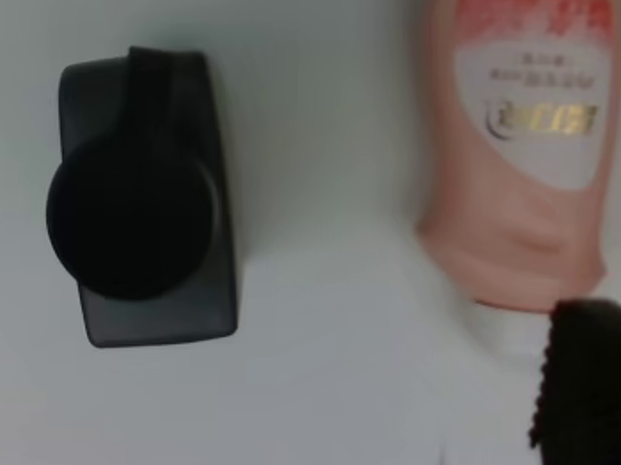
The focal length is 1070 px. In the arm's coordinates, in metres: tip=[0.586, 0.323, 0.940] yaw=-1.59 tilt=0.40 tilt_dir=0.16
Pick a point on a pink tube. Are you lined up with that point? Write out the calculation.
Pink tube: at (520, 128)
Where the gripper would land: (217, 238)
Error right in the image ≈ 0.079 m
Error up in the image ≈ 0.014 m
Image right, in the arm's axes = (cos(yaw), sin(yaw)) = (cos(-1.59), sin(-1.59)) = (-0.019, -1.000)
Image up, in the arm's axes = (-sin(yaw), cos(yaw)) = (1.000, -0.019)
Move = error right × image right + error up × image up = 0.079 × (-0.019, -1.000) + 0.014 × (1.000, -0.019) = (0.012, -0.079) m
Target = tip + move = (0.586, 0.323) + (0.012, -0.079) = (0.598, 0.244) m
Distance to move = √(0.012² + (-0.079)²) = 0.080 m
Lined up (within 0.02 m)? 0.080 ≥ 0.02, so no
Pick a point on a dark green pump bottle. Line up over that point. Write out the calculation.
Dark green pump bottle: at (144, 204)
Where the gripper would land: (217, 238)
Error right in the image ≈ -0.014 m
Error up in the image ≈ 0.006 m
Image right, in the arm's axes = (cos(yaw), sin(yaw)) = (cos(-1.59), sin(-1.59)) = (-0.019, -1.000)
Image up, in the arm's axes = (-sin(yaw), cos(yaw)) = (1.000, -0.019)
Move = error right × image right + error up × image up = -0.014 × (-0.019, -1.000) + 0.006 × (1.000, -0.019) = (0.006, 0.014) m
Target = tip + move = (0.586, 0.323) + (0.006, 0.014) = (0.592, 0.337) m
Distance to move = √(0.006² + 0.014²) = 0.015 m
Lined up to begin with (within 0.02 m)? 0.015 < 0.02, so yes
